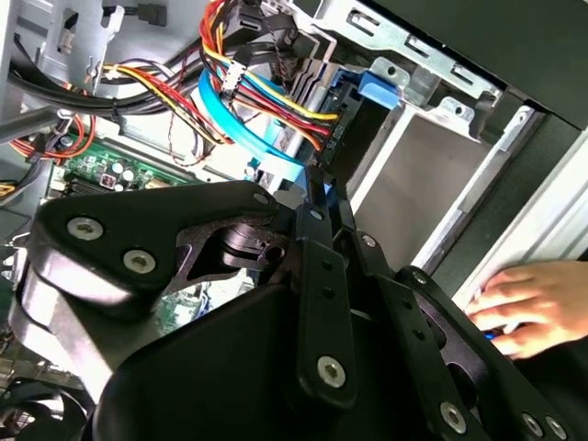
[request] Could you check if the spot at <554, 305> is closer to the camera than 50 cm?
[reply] Yes
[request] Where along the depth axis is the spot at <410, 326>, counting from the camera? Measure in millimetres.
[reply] Depth: 86 mm.
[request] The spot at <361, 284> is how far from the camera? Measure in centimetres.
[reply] Roughly 10.7 cm.
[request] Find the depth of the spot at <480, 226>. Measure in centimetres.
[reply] 16.7 cm or so.
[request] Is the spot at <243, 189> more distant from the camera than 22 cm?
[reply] No
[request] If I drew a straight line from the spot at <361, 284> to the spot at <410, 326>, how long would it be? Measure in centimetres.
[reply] 2.4 cm
